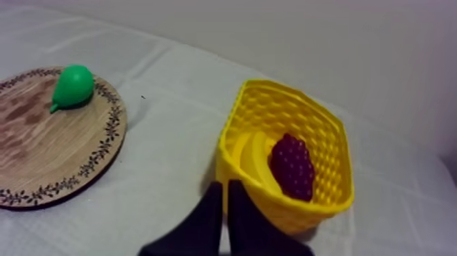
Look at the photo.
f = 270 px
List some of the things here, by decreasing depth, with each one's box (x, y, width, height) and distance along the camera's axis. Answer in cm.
yellow plastic basket: [216, 80, 138, 154]; 44.5 cm
purple toy grapes: [270, 133, 46, 69]; 39.2 cm
green toy pear: [50, 65, 44, 49]; 35.5 cm
round wooden plate: [0, 67, 126, 141]; 29.7 cm

